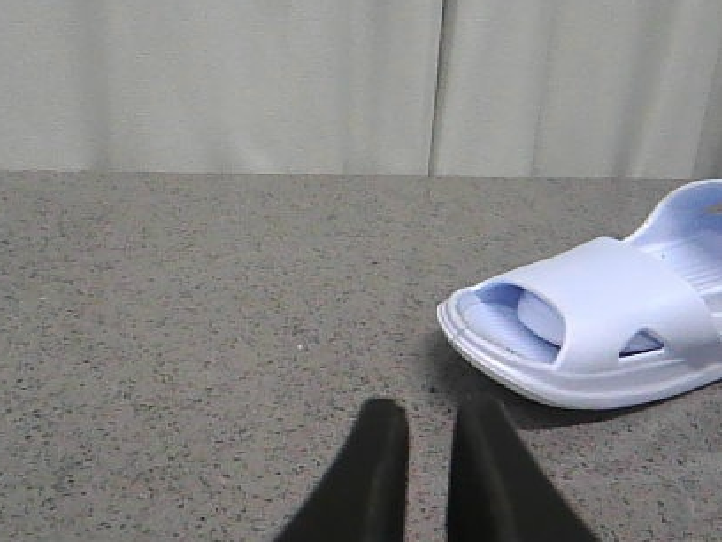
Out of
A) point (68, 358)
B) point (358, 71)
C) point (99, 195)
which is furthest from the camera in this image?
point (358, 71)

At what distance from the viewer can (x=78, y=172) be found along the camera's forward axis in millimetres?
631

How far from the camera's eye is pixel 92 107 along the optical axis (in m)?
0.632

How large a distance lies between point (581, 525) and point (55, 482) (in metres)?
0.307

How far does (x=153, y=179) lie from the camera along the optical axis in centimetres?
63.6

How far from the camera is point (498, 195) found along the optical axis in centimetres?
68.8

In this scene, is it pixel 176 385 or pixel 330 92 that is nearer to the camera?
pixel 176 385

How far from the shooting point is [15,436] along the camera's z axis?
1.233 feet

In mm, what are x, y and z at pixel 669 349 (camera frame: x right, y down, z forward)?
(150, 39, 418)

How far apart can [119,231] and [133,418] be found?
0.192 m

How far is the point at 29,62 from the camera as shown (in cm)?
60.0

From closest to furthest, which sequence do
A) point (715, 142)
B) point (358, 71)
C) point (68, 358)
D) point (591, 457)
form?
1. point (591, 457)
2. point (68, 358)
3. point (358, 71)
4. point (715, 142)

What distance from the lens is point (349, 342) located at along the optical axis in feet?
1.527

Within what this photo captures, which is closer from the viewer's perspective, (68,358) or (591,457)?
(591,457)

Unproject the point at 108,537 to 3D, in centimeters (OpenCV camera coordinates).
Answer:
(-8.9, 9.5, 33.1)

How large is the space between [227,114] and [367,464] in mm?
587

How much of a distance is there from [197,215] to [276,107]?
0.120 metres

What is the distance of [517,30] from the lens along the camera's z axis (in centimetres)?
67.4

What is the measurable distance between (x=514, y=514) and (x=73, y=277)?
0.449 m

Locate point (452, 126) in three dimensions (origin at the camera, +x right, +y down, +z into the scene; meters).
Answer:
(0.073, -0.117, 0.695)

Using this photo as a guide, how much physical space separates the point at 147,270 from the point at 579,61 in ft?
1.341

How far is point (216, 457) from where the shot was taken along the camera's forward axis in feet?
1.229

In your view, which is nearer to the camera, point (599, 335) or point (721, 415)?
point (599, 335)
